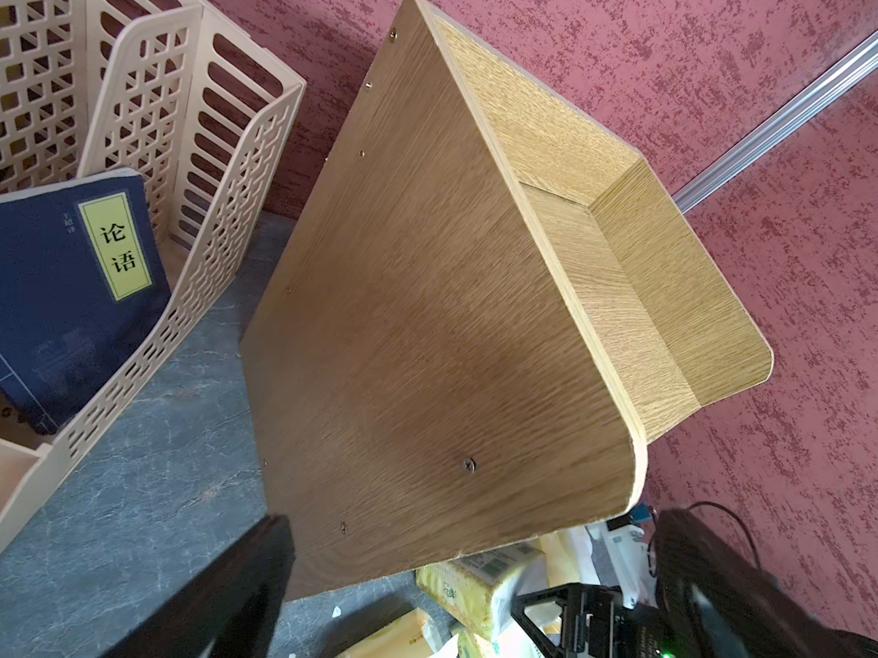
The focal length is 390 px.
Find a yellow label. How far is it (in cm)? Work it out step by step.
Position in the image: (115, 248)
Endpoints: (101, 197), (131, 294)
Size in pixels = sqrt((131 - 101)^2 + (294 - 197)^2) = 102 px
Physical size: about 8.6 cm
Depth = focal length * physical size / size in pixels = 390 * 8.6 / 102 = 32.9 cm
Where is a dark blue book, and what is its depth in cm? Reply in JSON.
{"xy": [33, 317], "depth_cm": 28.2}
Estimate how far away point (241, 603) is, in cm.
7.5
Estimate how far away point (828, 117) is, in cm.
66.7
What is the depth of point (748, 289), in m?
0.725
